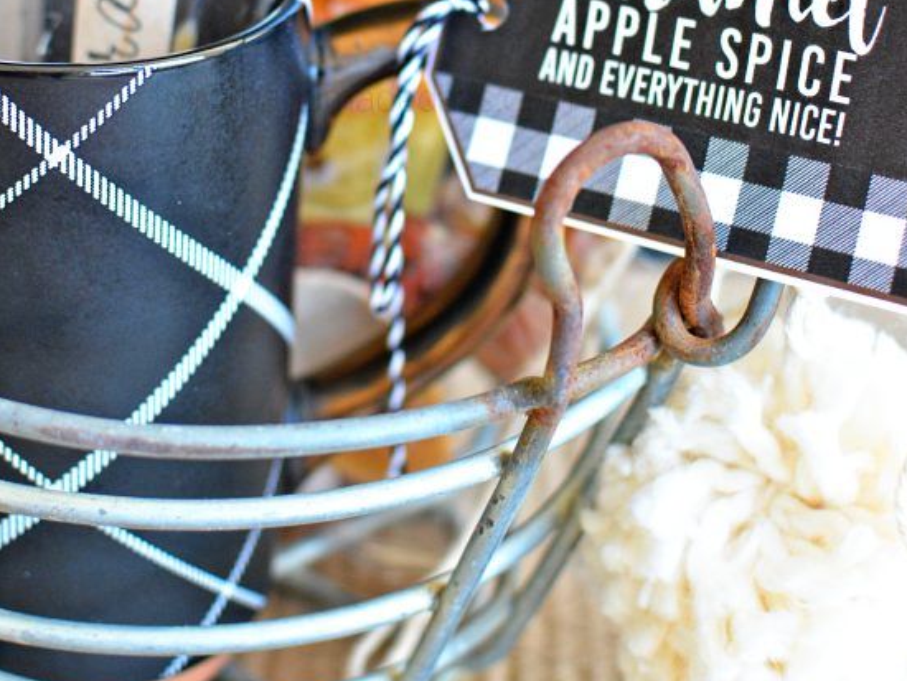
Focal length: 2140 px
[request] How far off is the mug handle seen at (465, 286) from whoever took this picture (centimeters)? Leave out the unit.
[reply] 44.6
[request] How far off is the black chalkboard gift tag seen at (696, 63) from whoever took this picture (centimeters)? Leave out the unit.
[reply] 36.0
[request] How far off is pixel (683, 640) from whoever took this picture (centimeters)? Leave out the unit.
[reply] 36.9
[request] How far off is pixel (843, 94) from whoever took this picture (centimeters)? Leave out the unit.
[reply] 34.9
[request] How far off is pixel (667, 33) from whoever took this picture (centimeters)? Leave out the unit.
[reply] 36.2
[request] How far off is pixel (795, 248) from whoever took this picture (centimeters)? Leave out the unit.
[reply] 34.9
